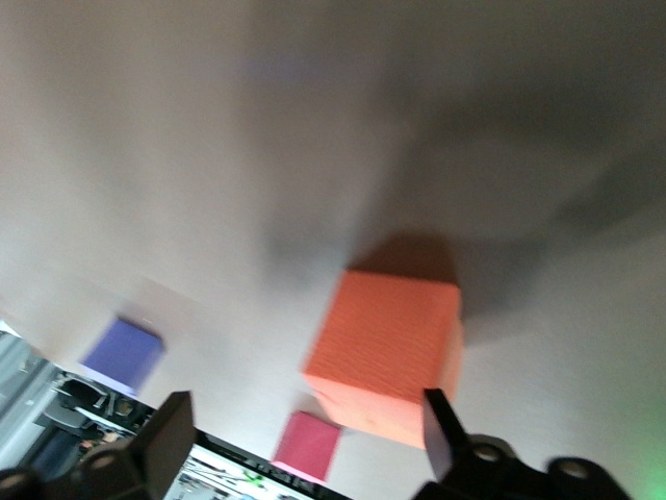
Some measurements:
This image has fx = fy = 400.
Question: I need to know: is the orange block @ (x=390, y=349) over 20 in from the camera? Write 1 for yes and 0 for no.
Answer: 0

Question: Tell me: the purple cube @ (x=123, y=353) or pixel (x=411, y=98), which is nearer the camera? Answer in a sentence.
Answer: The nearer one is pixel (x=411, y=98).

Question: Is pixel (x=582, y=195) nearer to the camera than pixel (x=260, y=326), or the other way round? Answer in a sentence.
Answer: Pixel (x=582, y=195) is in front.

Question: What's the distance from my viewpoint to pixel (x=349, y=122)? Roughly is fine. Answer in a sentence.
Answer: The depth is 6 in.

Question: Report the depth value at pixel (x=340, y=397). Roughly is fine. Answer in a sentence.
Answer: I'd estimate 7 in.

